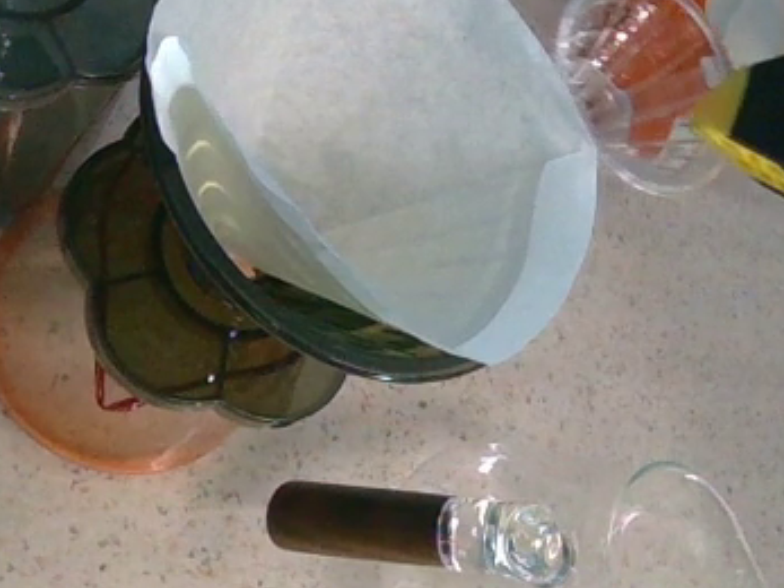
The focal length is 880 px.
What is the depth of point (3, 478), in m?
0.274
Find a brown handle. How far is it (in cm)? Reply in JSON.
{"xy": [321, 519], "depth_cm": 27.1}
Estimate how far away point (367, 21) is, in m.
0.214
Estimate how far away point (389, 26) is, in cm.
21.5
